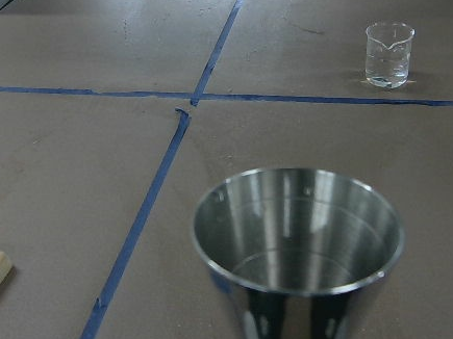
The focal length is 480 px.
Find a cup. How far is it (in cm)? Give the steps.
Location: (392, 68)
Opposite edges: (367, 54), (409, 54)
Apparent span = 409 - 367 = 42 px
Physical span ≈ 4.4 cm
Distance from the camera = focal length · physical span / apparent span = 480 · 4.4 / 42 = 50.3 cm
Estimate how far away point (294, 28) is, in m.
0.662
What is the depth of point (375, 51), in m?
0.524
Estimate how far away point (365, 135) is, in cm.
47.2
